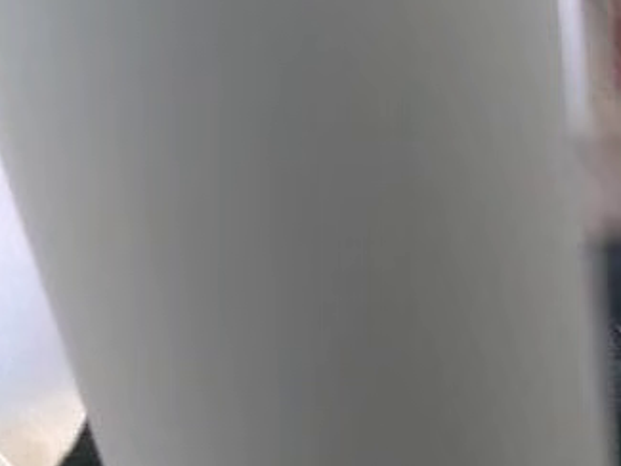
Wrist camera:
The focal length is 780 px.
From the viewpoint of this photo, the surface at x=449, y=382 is 0.058 metres away.
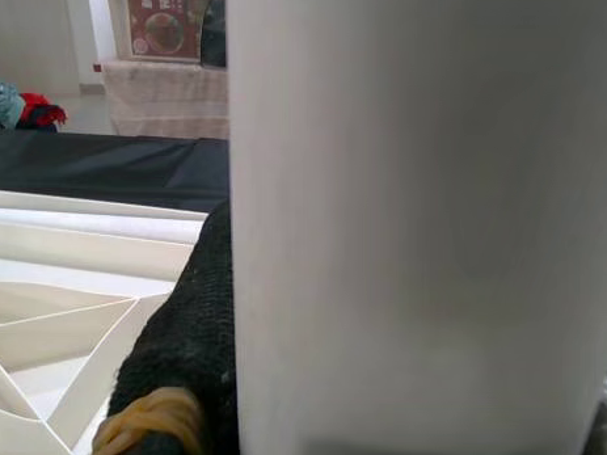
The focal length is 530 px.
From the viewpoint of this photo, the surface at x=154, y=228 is 0.410 metres away.
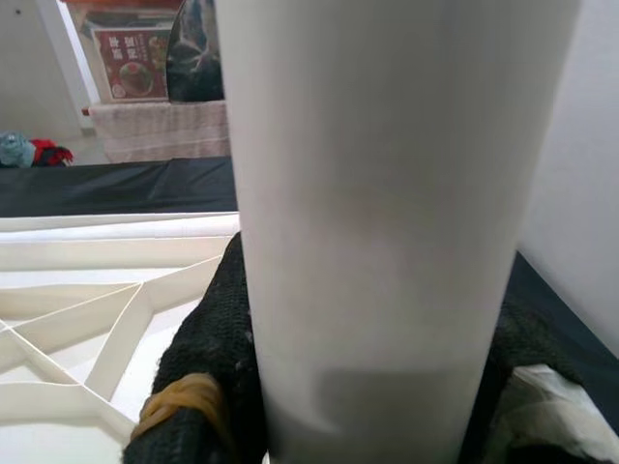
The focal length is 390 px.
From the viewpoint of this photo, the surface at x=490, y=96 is 0.047 metres away.
